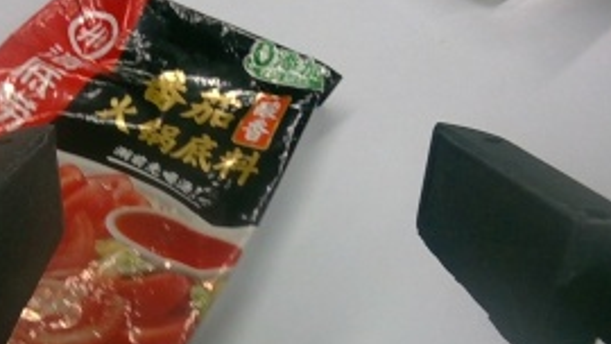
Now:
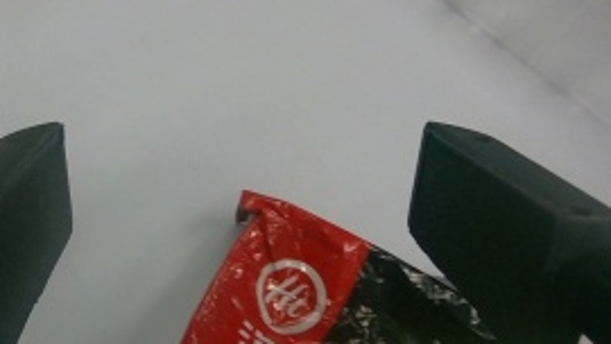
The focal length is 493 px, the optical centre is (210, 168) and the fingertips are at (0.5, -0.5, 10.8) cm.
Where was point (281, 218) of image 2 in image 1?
out of view
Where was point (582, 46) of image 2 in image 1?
out of view
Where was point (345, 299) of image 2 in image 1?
[131, 30]
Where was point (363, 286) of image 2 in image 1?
[144, 20]
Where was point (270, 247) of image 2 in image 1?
[80, 4]
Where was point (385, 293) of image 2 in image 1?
[162, 25]
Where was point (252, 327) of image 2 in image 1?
[62, 49]
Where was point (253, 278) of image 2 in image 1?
[67, 24]
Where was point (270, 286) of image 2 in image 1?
[82, 31]
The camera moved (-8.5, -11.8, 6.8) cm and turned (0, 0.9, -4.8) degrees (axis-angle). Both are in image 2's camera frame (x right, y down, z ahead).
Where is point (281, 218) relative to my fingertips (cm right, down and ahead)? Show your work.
Match in image 1: out of view, so can't triangulate
Estimated depth ≈ 18.2 cm
Right of the camera = (x − centre x) × depth / focal length = (281 − 210) × 18.2 / 493 = 2.6 cm
Down from the camera = (y − centre y) × depth / focal length = (218 − 168) × 18.2 / 493 = 1.8 cm
Offset = (right, down, depth) − fingertips = (2.6, 1.8, 18.2) − (0.5, -0.5, 10.8) = (2.1, 2.3, 7.4) cm
Is that point where the fingertips would close? no
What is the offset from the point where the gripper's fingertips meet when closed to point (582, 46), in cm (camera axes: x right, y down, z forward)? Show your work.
Match in image 1: out of view, so can't triangulate
Estimated depth ≈ 27.0 cm
Right of the camera ≈ 20.6 cm
Down from the camera ≈ -6.7 cm
Offset = (right, down, depth) − fingertips = (20.6, -6.7, 27.0) − (0.5, -0.5, 10.8) = (20.1, -6.2, 16.2) cm
Is that point where the fingertips would close? no
